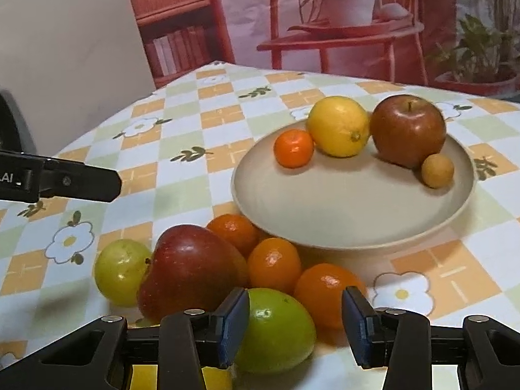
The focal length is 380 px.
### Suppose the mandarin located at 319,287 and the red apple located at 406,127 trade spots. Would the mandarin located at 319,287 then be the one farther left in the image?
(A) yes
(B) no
(B)

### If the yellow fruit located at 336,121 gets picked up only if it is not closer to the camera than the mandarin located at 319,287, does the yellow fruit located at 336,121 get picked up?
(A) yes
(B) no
(A)

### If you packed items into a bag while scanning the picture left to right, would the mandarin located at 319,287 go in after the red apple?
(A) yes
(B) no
(B)

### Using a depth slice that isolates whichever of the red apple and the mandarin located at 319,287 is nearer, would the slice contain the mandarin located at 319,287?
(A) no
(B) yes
(B)

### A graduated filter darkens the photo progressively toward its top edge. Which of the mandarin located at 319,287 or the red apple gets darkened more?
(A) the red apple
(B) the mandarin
(A)

